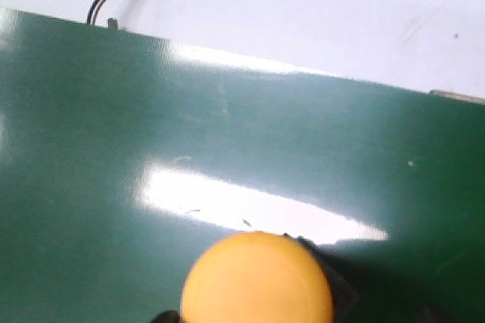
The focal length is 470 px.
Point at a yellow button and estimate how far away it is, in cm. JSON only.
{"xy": [257, 303], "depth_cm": 10.7}
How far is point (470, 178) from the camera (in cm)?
18.0
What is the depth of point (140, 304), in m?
0.20
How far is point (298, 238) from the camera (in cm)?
18.9
